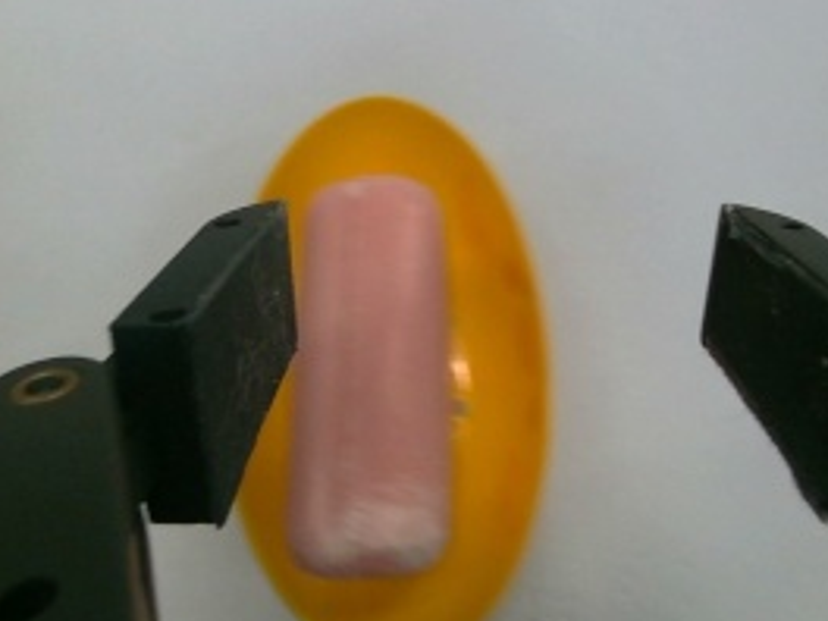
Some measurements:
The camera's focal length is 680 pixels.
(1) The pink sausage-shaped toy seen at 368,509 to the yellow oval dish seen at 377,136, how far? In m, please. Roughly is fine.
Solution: 0.09 m
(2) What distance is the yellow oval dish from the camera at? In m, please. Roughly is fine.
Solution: 0.17 m
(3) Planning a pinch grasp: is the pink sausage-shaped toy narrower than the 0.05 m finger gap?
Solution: yes
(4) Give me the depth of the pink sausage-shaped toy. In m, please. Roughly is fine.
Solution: 0.12 m
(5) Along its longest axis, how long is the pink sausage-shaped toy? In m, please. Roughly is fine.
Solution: 0.08 m
